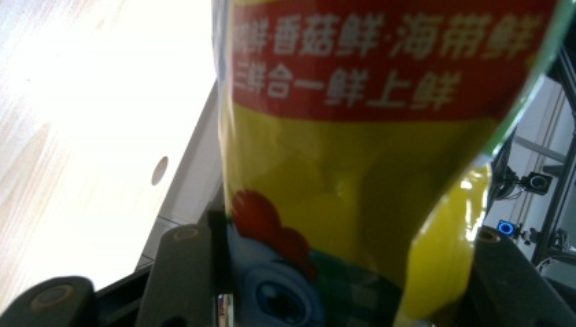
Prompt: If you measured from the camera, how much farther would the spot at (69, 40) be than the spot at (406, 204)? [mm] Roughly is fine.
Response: 142 mm

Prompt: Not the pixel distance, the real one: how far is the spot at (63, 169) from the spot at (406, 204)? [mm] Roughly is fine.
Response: 274 mm

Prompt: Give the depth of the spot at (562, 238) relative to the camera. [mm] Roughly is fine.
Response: 1236 mm

